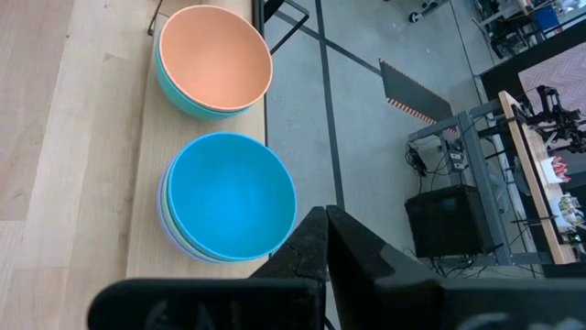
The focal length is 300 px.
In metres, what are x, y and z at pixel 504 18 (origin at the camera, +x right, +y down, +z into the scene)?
(3.778, -2.673, 5.261)

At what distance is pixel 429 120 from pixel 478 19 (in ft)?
13.335

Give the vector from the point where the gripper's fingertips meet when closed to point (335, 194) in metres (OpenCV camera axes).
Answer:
(0.251, 0.150, 1.766)

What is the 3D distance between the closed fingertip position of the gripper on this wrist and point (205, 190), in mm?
294

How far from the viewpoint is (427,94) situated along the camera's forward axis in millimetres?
3201

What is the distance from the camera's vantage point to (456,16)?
4919mm

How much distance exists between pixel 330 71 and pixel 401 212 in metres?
1.194

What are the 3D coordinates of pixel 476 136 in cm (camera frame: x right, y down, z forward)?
(140.1, -24.5, 226.2)

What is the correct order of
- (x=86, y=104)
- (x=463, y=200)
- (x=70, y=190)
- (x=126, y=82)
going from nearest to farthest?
(x=70, y=190), (x=86, y=104), (x=126, y=82), (x=463, y=200)

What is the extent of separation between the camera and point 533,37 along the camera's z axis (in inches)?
195.54

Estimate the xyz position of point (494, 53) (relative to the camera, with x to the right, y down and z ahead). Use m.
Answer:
(3.839, -2.186, 5.615)

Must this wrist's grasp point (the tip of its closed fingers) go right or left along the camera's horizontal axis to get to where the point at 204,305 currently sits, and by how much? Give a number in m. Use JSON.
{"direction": "left", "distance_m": 0.021}

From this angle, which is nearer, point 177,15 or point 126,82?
point 177,15

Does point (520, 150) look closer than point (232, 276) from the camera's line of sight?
No

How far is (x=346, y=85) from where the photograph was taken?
2.303 m

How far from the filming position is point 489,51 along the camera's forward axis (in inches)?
213.41

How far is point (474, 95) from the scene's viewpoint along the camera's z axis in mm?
4245

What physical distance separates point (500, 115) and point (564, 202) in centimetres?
74.2

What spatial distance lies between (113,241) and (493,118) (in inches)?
105.24

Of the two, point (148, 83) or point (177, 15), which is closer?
point (177, 15)

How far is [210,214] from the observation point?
378mm

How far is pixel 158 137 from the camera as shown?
40.6cm

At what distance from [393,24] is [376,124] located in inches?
58.64

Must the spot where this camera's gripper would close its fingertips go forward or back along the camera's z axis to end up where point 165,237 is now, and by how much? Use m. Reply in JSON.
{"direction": "forward", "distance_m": 0.270}

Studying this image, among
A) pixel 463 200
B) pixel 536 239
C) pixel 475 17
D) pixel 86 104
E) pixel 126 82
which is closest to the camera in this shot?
pixel 86 104

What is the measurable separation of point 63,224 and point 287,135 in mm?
1455

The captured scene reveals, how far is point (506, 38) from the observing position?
528.6cm
